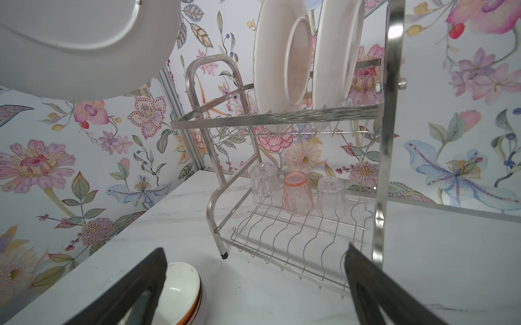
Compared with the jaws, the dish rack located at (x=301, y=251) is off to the right.
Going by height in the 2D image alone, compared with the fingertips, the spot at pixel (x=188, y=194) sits higher.
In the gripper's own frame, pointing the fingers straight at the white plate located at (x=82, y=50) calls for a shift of 14.3 cm left and 9.2 cm up.
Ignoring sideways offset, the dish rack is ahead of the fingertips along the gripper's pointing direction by 21.4 cm.
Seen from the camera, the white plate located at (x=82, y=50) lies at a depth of 15.4 cm.
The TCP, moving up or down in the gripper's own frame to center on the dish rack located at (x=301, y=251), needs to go 28.5 cm down.
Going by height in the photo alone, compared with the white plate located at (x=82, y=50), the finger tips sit lower.
